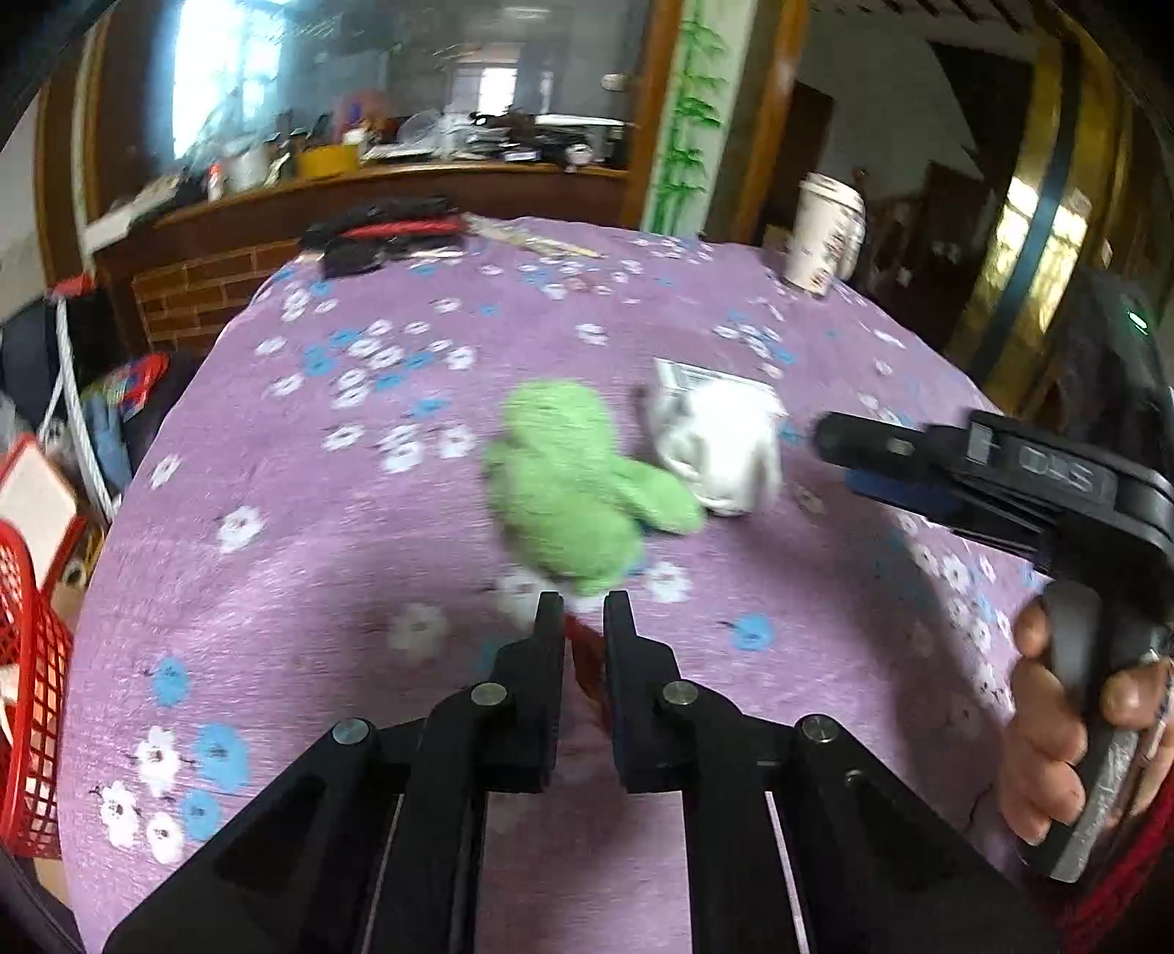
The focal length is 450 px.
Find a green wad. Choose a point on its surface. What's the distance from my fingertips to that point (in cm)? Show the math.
Where the fingertips would meet: at (582, 607), depth ≈ 13.1 cm
Green wad: at (573, 485), depth ≈ 15.0 cm
Forward = object depth - fingertip depth = 15.0 - 13.1 = 1.9 cm
Right of the fingertips ≈ -0.3 cm
Down from the fingertips ≈ -3.6 cm
Straight-line distance = √(forward² + right² + down²) = √(1.9² + (-0.3)² + (-3.6)²) = 4.1 cm
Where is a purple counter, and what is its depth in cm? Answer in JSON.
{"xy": [331, 551], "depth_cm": 17.0}
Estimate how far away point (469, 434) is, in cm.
23.5
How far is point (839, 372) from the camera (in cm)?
38.0
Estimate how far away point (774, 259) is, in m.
0.660
